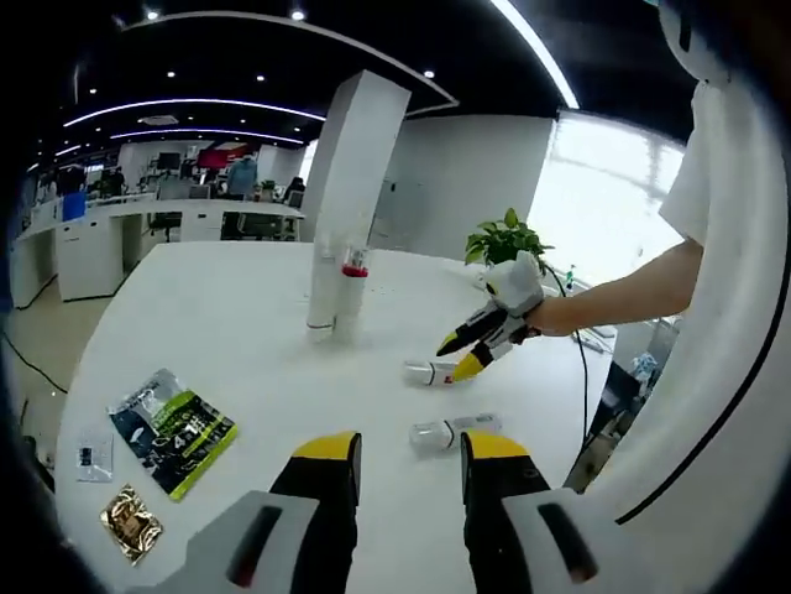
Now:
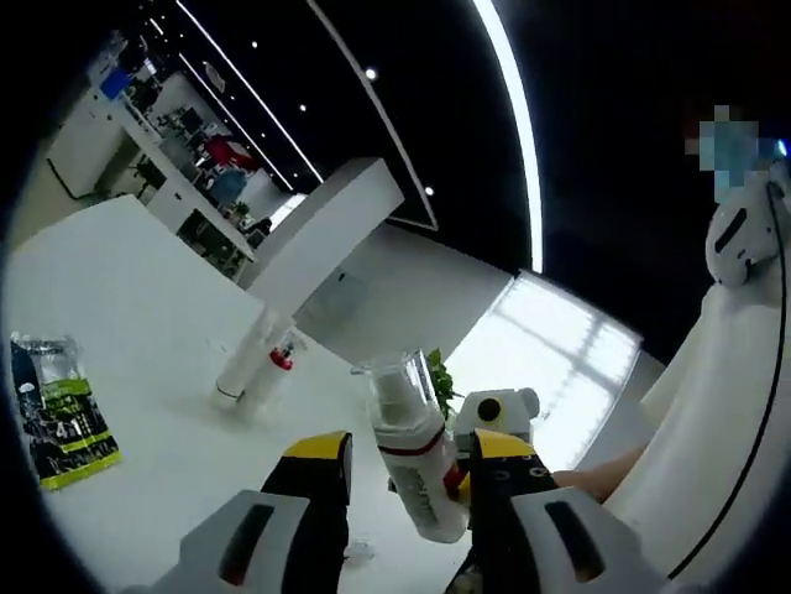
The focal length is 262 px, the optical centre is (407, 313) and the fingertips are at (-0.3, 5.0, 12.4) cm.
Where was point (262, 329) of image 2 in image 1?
[323, 252]
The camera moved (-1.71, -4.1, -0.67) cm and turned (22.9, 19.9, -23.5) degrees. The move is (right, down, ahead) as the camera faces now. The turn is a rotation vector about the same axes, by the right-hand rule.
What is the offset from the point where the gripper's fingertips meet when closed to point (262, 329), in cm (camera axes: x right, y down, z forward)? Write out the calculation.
Match in image 1: (323, 252)
Lens distortion: too large to triangulate
Depth: about 31.2 cm
Right of the camera: about -19.4 cm
Down from the camera: about 2.2 cm
Offset = (right, down, depth) - fingertips = (-19.4, 2.2, 31.2) - (-0.3, 5.0, 12.4) = (-19.1, -2.8, 18.8) cm
Is that point where the fingertips would close? no
